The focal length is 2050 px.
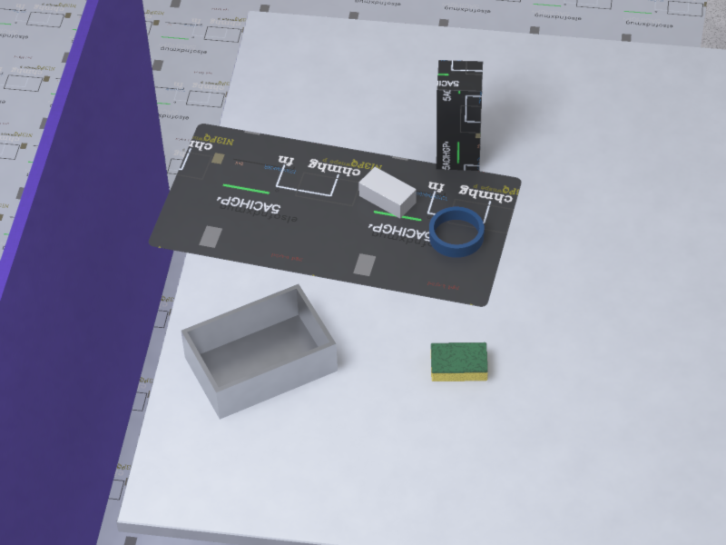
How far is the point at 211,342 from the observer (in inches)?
128.76

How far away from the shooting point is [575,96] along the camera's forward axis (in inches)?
142.90

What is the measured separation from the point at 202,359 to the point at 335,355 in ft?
0.715

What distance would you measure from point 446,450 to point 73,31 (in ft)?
6.530

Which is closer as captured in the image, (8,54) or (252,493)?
(252,493)

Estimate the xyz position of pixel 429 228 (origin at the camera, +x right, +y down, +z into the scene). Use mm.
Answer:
(111, -73, 3408)

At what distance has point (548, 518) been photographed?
3.068 m

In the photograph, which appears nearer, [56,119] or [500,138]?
[56,119]

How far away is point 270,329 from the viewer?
330.6 centimetres

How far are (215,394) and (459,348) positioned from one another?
1.296 feet

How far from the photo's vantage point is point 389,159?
11.623 ft

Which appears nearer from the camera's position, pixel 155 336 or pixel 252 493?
pixel 252 493

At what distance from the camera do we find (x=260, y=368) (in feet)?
10.684

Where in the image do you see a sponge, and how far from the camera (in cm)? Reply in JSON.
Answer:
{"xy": [459, 361], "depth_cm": 322.3}

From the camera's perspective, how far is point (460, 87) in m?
3.378

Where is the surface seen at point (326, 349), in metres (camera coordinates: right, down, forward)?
(-0.057, 0.120, 3.197)

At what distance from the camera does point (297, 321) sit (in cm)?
331.6

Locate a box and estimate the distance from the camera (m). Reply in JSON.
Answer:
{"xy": [458, 114], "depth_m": 3.418}

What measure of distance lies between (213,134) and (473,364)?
0.689 meters
